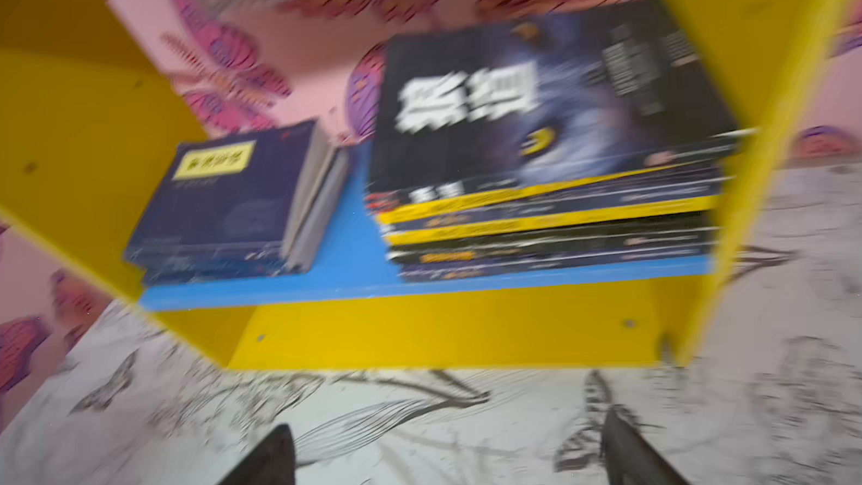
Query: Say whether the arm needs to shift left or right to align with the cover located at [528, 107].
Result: Measured against the claw, the cover located at [528, 107] lies right.
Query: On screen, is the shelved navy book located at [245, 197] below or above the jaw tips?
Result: In the image, the shelved navy book located at [245, 197] is above the jaw tips.
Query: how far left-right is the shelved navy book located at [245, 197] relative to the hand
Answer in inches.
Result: Measured sideways from the fingers, the position of the shelved navy book located at [245, 197] is 7 in to the left.
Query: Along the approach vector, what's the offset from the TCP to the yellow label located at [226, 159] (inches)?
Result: For the fingertips to be even with the yellow label located at [226, 159], the arm must advance 12 in.
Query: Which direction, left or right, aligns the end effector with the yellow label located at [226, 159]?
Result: The yellow label located at [226, 159] is positioned to the gripper's left.
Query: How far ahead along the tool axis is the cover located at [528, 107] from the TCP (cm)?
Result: Depth-wise, along the approach, the cover located at [528, 107] lies in front of the fingers by 18 cm.
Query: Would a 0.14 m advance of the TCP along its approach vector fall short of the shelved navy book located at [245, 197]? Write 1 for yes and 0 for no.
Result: 1
